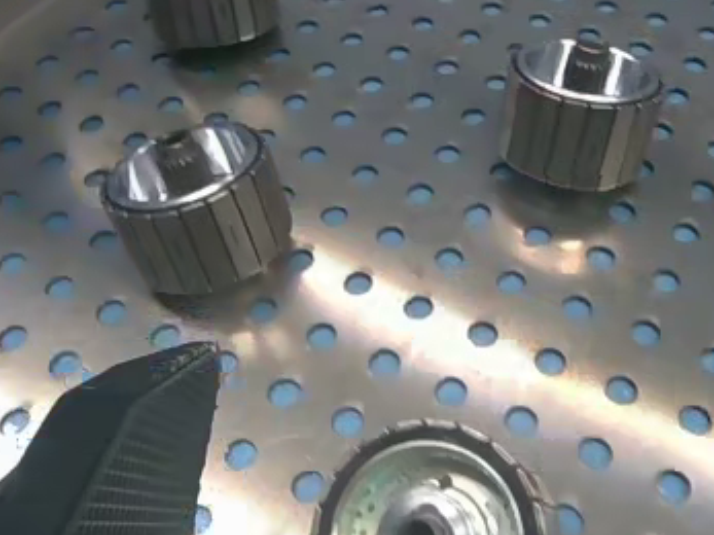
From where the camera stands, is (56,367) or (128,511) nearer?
(128,511)

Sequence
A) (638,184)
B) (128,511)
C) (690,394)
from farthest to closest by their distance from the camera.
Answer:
(638,184) > (690,394) > (128,511)

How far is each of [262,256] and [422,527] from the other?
0.253 feet

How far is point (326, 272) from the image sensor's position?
0.197 metres

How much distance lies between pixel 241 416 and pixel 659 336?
0.094 metres

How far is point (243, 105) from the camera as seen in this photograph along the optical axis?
0.237m

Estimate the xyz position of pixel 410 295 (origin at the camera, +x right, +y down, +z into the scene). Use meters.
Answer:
(0.013, 0.007, 0.191)

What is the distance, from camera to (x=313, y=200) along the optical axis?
212 mm

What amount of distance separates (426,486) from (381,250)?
0.076 m

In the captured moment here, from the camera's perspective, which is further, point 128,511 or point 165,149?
point 165,149

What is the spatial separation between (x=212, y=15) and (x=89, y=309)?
0.094 metres

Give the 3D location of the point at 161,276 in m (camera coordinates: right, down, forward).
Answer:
(-0.044, 0.002, 0.184)

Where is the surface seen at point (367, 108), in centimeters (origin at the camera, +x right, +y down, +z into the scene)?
(0.3, -4.5, 23.2)

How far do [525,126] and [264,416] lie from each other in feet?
0.302

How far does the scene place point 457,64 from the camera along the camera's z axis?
0.789 ft

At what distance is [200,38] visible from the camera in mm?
240

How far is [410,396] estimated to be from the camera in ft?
0.573

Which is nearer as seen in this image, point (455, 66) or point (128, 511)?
point (128, 511)

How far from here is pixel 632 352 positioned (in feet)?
0.580

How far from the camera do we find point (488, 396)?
173 mm

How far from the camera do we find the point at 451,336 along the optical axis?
0.183 m

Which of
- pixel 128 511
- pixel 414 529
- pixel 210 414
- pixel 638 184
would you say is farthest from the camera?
pixel 638 184

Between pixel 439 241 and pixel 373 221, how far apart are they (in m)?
0.018
